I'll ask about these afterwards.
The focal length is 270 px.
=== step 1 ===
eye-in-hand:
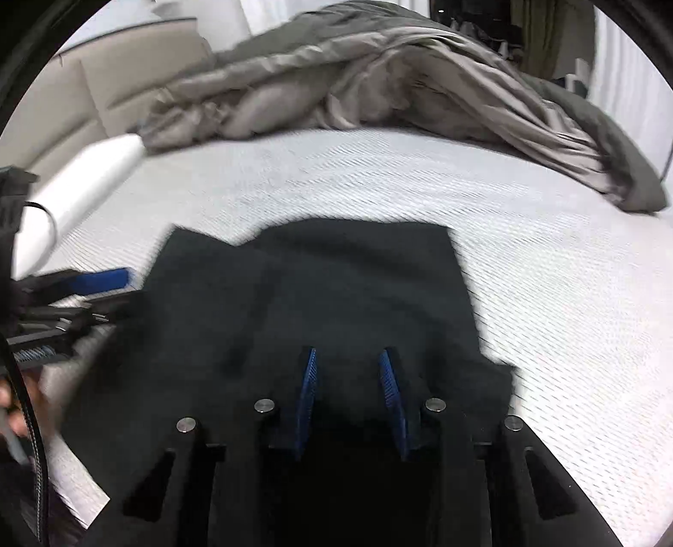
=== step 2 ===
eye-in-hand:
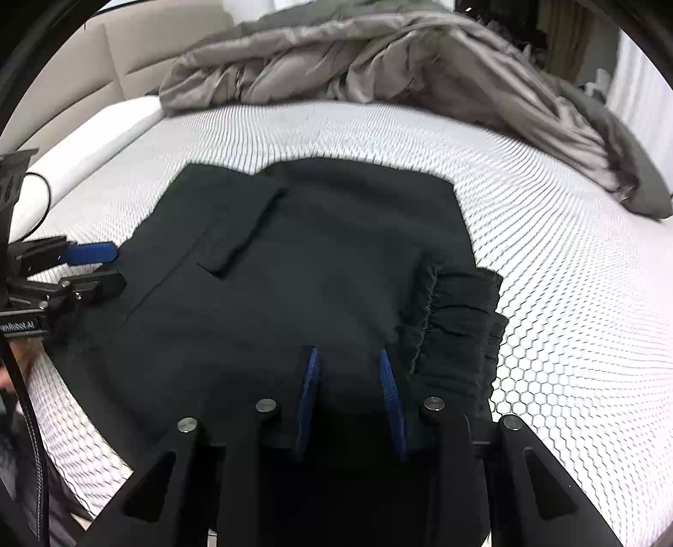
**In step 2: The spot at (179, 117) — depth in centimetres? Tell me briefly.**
The camera is separated from the spot at (179, 117) by 57.3cm.

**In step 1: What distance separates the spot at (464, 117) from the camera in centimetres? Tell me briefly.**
The spot at (464, 117) has a depth from the camera of 46.8cm.

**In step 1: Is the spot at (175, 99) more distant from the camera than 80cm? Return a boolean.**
false

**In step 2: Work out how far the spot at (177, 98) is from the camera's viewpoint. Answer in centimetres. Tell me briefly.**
Relative to the camera, the spot at (177, 98) sits at a depth of 50.7cm.

